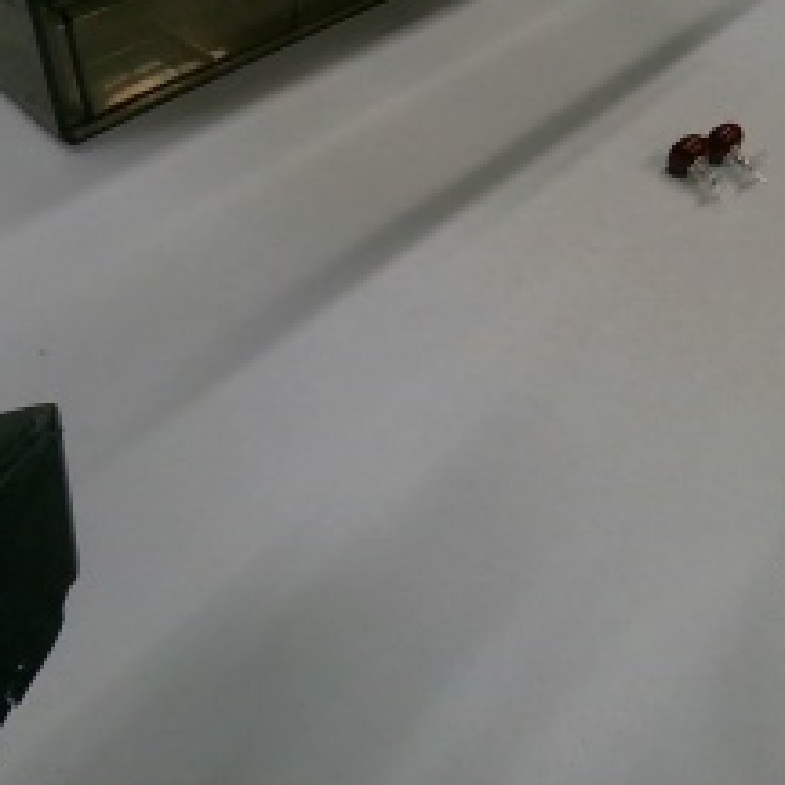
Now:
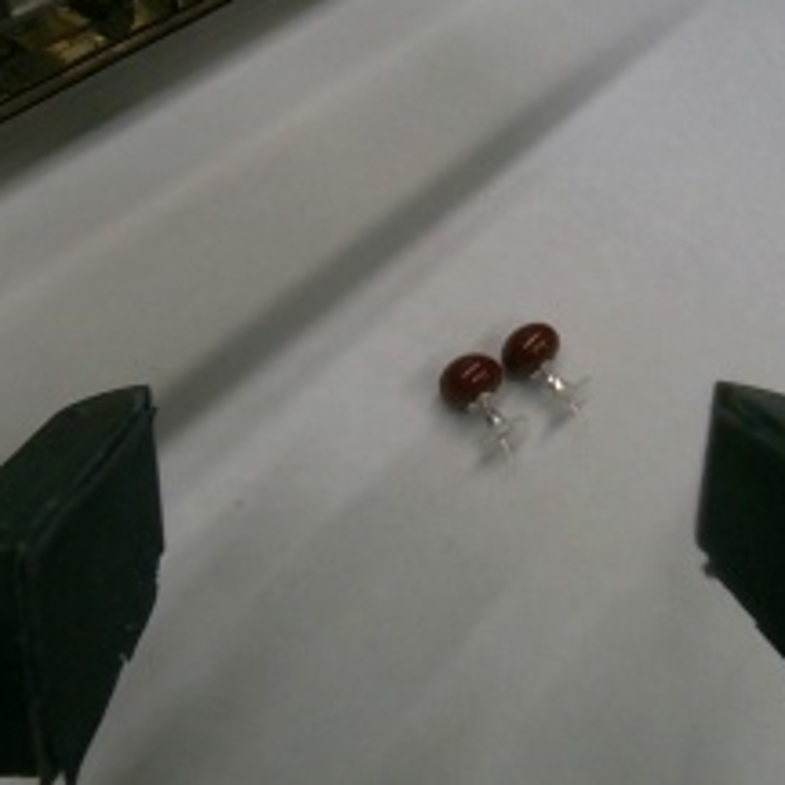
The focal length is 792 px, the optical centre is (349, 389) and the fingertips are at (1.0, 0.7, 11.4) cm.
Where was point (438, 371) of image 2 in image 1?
[664, 152]
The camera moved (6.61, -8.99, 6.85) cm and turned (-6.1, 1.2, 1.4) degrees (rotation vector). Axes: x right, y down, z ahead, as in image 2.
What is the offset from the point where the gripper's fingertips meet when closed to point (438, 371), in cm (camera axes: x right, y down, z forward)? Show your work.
Match in image 1: (664, 152)
Lens distortion: small
Corrected for the turn = (664, 152) rotated by (6.1, -1.2, -1.4) degrees = (650, 51)
Disparity in y = 51 − 371 = -320 px
Pixels from centre = 51 − 389 = -338 px
Depth = (focal length × move down − pixels from centre × move ahead) / disparity = (792 × (-8.99) − (-338) × 6.85) / (-320) = (-7120.08 − (-2315.3)) / (-320) = -4804.78 / (-320) = 15.0 cm
Right of the camera = (x − centre x) × depth / focal length = (438 − 349) × 15.0 / 792 = 1.7 cm
Down from the camera = (y − centre y) × depth / focal length = (371 − 389) × 15.0 / 792 = -0.3 cm
Offset = (right, down, depth) − fingertips = (1.7, -0.3, 15.0) − (1.0, 0.7, 11.4) = (0.7, -1.0, 3.6) cm
Between the fingers? no
